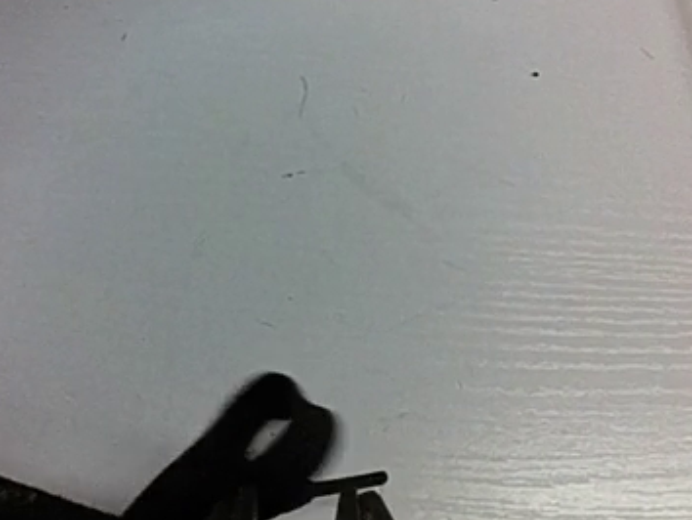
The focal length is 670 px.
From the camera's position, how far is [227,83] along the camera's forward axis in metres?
0.216

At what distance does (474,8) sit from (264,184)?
4.12 inches

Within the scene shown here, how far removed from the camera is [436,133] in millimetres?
204

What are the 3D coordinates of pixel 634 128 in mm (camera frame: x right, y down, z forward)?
(96, -41, 204)

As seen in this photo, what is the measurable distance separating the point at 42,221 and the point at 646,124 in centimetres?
19.9

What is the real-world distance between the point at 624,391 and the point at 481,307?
0.151 feet

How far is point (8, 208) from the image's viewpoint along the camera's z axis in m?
0.196

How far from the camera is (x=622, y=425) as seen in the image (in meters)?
0.163

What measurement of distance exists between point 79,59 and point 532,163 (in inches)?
6.46

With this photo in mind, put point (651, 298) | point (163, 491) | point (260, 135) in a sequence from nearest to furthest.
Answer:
point (163, 491) < point (651, 298) < point (260, 135)

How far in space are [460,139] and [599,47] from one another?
0.070m

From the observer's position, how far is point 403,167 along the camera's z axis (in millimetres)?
199

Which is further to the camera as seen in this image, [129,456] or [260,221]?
[260,221]

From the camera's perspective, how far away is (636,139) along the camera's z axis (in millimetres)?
202

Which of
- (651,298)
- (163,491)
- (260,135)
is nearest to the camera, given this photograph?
(163,491)

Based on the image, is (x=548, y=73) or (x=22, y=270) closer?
(x=22, y=270)

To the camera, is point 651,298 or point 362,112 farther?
point 362,112

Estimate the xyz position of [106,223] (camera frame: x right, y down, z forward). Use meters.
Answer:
(-0.073, -0.010, 0.193)

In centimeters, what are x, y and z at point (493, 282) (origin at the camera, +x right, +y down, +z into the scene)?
(4.1, 0.7, 18.2)

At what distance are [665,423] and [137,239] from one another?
158mm

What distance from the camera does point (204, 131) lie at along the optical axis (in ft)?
0.679

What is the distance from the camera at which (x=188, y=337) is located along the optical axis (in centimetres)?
17.7

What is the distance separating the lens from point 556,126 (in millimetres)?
205
